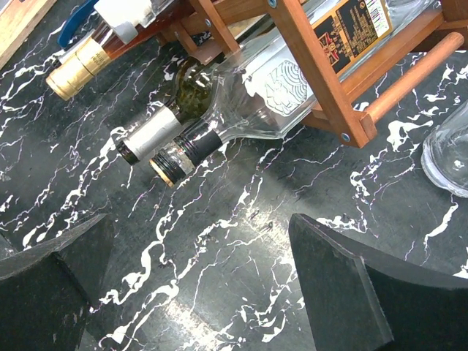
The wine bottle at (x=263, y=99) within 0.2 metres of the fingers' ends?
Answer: Yes.
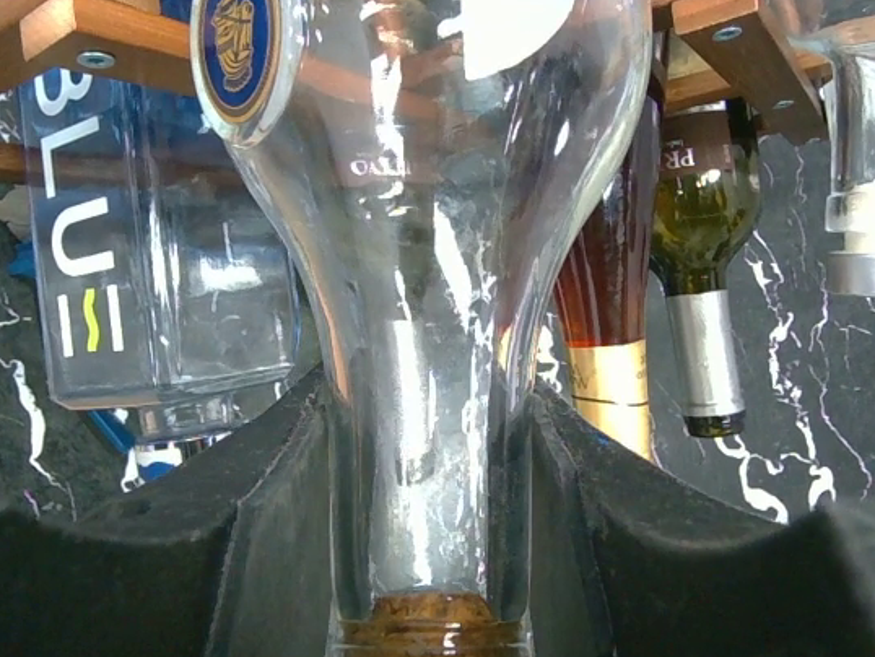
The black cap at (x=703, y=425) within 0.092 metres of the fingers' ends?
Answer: No.
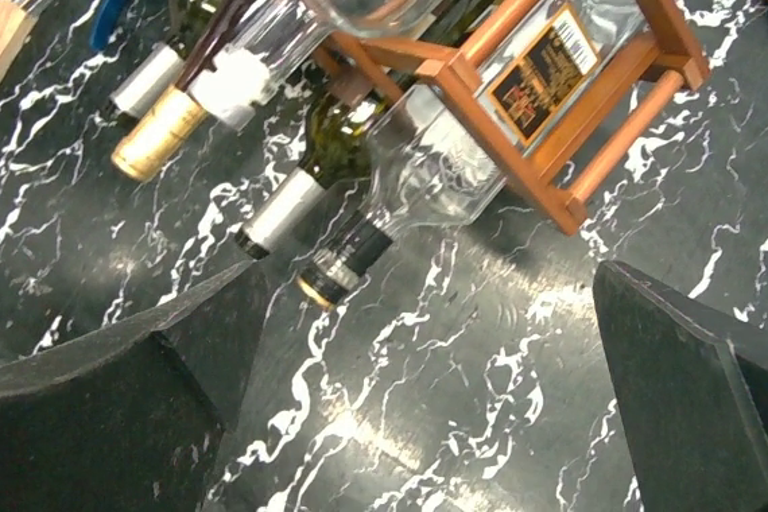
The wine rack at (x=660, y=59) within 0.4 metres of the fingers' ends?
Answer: Yes.
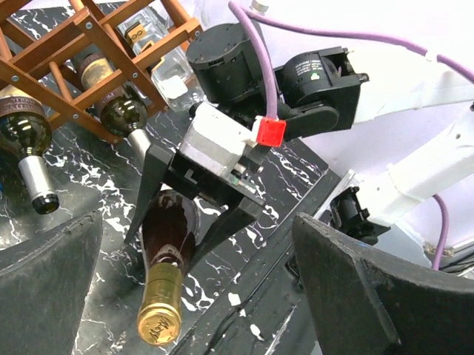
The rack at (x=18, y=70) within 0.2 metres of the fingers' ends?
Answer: No.
